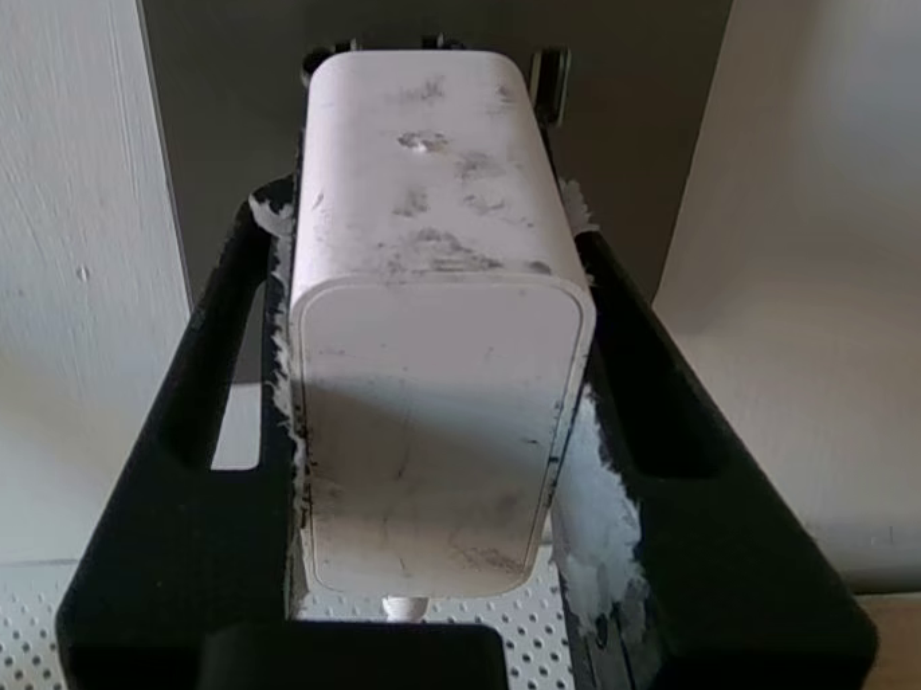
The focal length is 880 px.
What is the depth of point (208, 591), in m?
0.070
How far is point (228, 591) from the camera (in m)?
0.070
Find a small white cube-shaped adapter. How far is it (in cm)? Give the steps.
Location: (445, 312)
Endpoints: (289, 323), (594, 323)
Apparent size = 594 − 289 = 305 px
Actual size ≈ 3.0 cm
Depth = focal length × actual size ÷ apparent size = 880 × 3.0 ÷ 305 = 8.7 cm
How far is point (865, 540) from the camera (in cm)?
22.5
